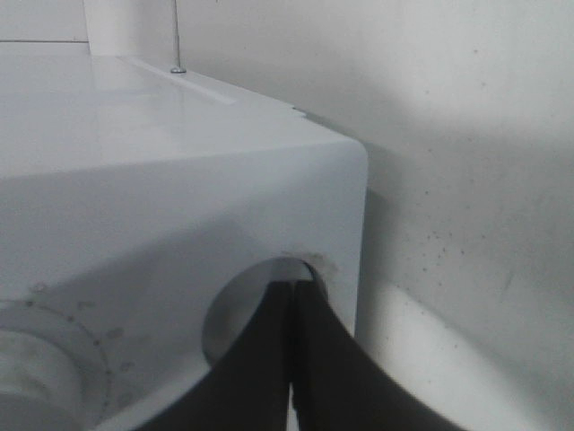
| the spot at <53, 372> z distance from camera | 8.3 centimetres |
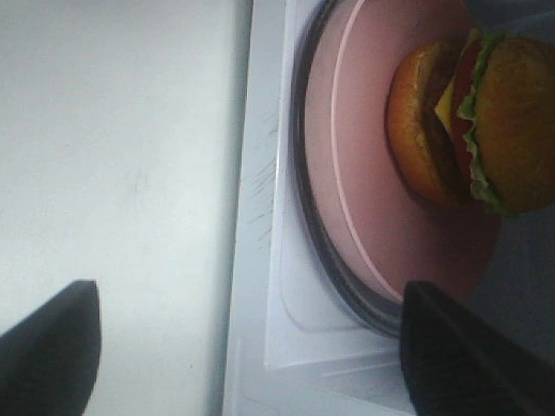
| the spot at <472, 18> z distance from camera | 37.5 centimetres |
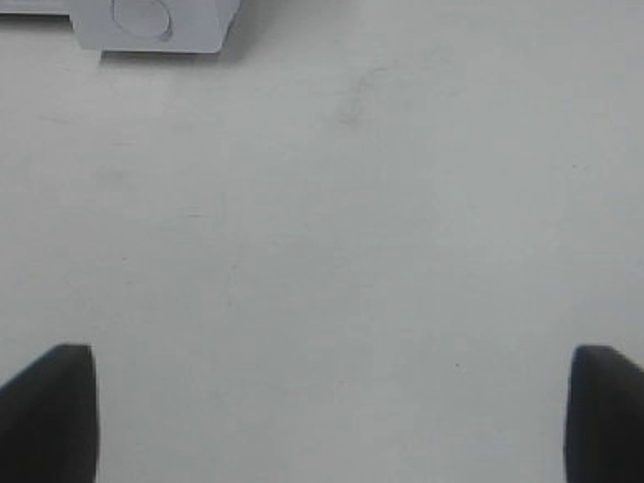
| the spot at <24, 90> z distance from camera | 53.2 centimetres |
